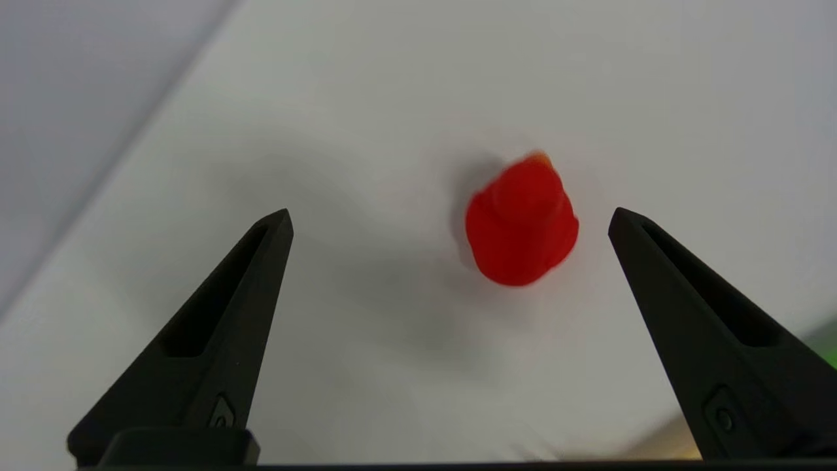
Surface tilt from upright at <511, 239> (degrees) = 60
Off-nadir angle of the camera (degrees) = 18
